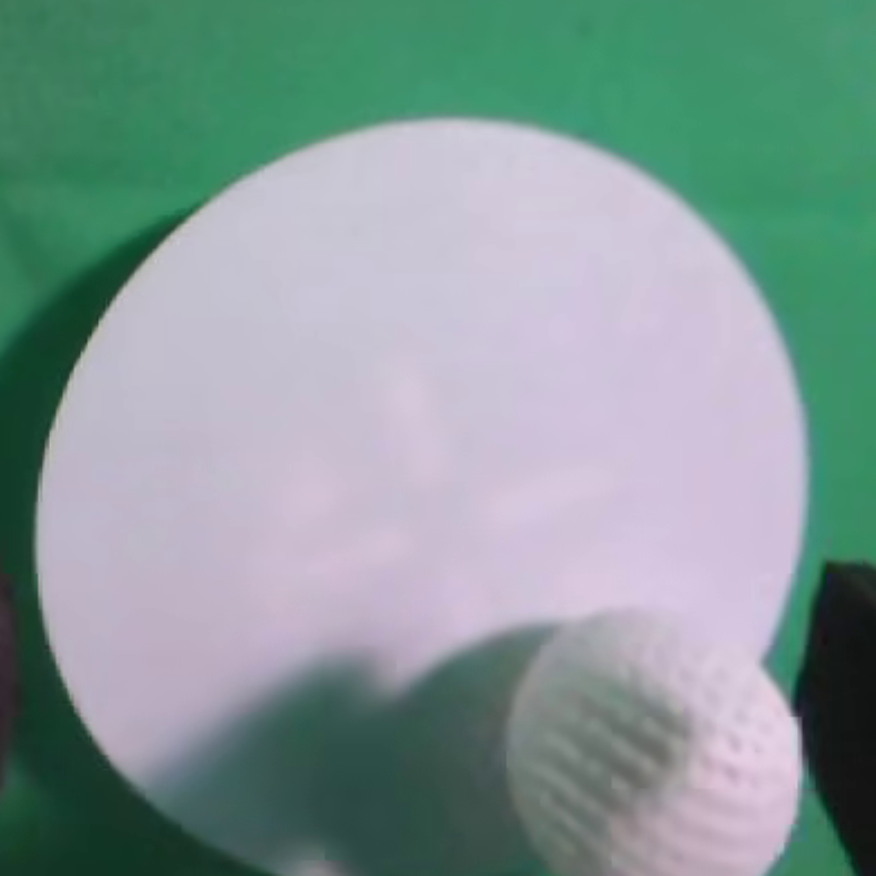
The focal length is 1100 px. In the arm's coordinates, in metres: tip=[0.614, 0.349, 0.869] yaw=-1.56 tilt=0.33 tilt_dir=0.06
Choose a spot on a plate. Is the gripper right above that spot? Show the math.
Plate: pixel (397, 420)
Where the gripper would land: (417, 553)
Offset right in the picture ≈ -0.004 m
Offset up in the picture ≈ 0.021 m
Picture right, in the arm's axes = (cos(yaw), sin(yaw)) = (cos(-1.56), sin(-1.56)) = (0.011, -1.000)
Picture up, in the arm's axes = (-sin(yaw), cos(yaw)) = (1.000, 0.011)
Move = offset right × picture right + offset up × picture up = -0.004 × (0.011, -1.000) + 0.021 × (1.000, 0.011) = (0.021, 0.004) m
New position = tip + move = (0.614, 0.349) + (0.021, 0.004) = (0.635, 0.353) m
Length of the move = √(0.021² + 0.004²) = 0.021 m
Lined up (within 0.02 m)? 0.021 ≥ 0.02, so no
